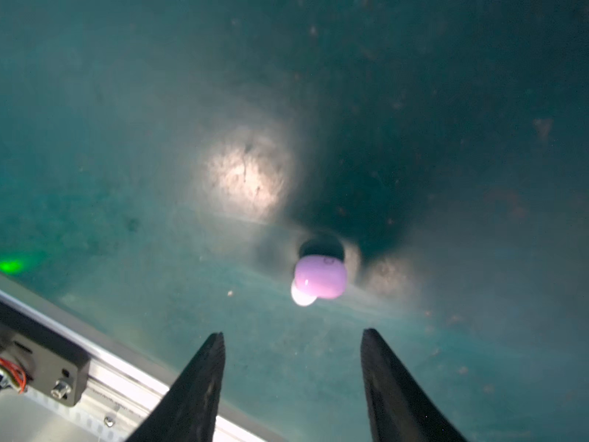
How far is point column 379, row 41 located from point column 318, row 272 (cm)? Measured in 3D, the distance from point column 379, row 41 to point column 318, row 272 is 7.9 centimetres.
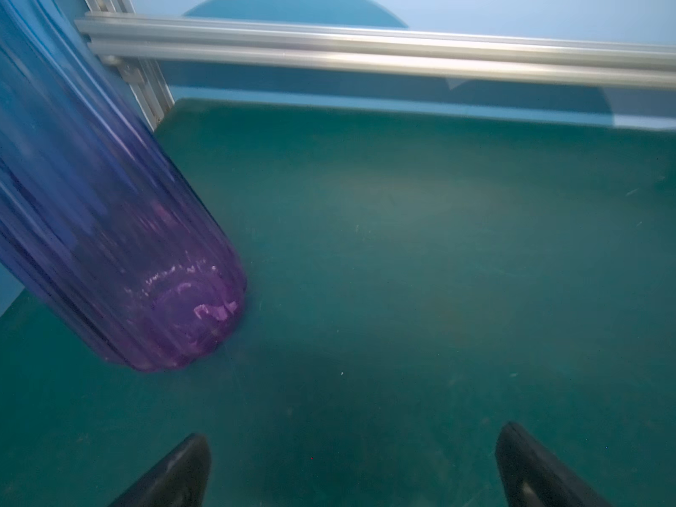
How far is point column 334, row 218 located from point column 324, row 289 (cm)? Measured in 3D, the distance from point column 334, row 218 to point column 324, row 289 is 7.8 centimetres.
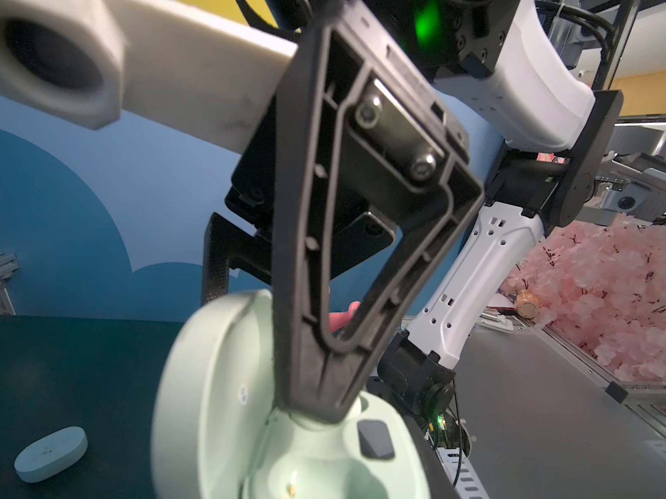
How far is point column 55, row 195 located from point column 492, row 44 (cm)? Measured in 3D, the distance from point column 55, row 195 to point column 492, row 44 is 64.3 centimetres.
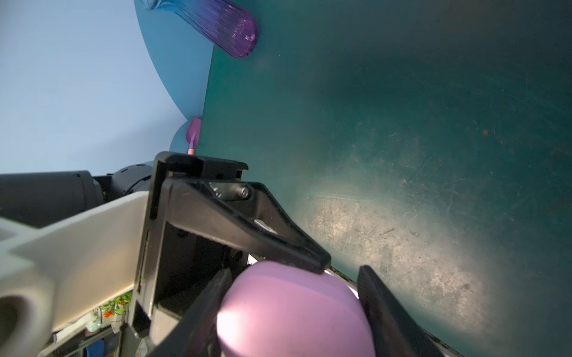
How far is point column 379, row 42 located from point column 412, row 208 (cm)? Measured in 3D, the distance from point column 379, row 42 to point column 412, row 208 is 26.3 centimetres.
